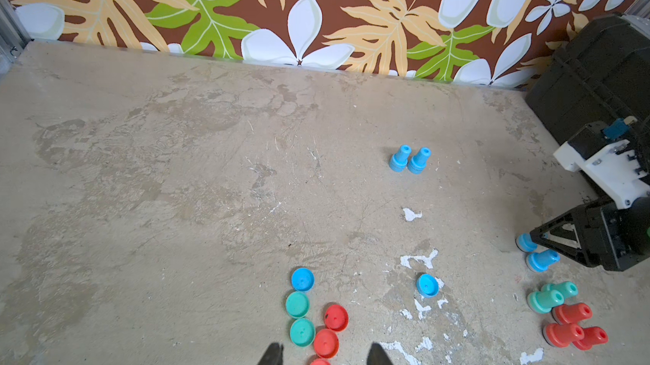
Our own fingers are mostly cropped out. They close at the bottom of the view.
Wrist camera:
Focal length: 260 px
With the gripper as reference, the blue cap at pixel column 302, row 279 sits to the left.
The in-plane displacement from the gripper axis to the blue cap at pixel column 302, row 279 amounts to 2.8 cm to the left and 11.0 cm down.
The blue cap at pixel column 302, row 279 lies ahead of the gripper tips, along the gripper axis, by 17.1 cm.
